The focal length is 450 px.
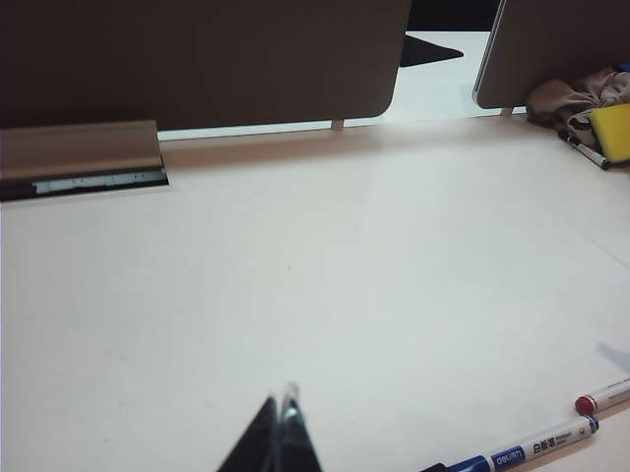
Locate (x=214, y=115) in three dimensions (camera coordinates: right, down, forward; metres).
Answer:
(-0.174, -0.195, 0.715)

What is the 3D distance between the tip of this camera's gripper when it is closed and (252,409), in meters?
0.288

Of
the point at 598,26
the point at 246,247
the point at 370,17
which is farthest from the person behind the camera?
the point at 598,26

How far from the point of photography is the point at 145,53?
61.7 cm

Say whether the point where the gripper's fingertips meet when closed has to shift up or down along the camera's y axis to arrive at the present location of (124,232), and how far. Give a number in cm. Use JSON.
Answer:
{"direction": "up", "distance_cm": 4.3}

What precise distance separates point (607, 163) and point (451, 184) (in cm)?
33.0

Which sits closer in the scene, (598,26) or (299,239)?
(299,239)

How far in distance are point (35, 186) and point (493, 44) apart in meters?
0.801

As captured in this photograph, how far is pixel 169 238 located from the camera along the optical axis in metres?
0.526

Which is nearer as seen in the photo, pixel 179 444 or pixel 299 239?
pixel 179 444

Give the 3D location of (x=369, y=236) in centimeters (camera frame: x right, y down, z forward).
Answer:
(5.9, -0.1, 56.9)

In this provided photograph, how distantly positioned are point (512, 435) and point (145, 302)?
0.352m

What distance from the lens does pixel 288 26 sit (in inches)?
26.38

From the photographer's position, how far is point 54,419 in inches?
13.28

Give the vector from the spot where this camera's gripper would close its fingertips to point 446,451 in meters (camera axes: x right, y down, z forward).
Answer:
(0.105, 0.129, 0.253)

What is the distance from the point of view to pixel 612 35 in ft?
2.938

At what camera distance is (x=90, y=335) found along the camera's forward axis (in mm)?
404

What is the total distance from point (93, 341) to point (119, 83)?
1.290 ft

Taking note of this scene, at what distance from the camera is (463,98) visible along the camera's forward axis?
1.043 meters

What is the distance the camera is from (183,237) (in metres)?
0.531

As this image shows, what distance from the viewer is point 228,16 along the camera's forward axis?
63.0 cm

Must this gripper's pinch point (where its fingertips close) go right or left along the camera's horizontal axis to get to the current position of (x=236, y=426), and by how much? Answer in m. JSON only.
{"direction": "left", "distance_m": 0.058}

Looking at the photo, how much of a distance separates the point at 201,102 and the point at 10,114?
9.94 inches

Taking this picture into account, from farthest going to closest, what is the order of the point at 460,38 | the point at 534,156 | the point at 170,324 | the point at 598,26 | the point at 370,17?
the point at 460,38 > the point at 598,26 > the point at 534,156 > the point at 370,17 > the point at 170,324

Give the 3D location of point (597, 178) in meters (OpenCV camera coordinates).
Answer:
(0.467, -0.101, 0.768)

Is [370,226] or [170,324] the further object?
[370,226]

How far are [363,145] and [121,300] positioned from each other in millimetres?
495
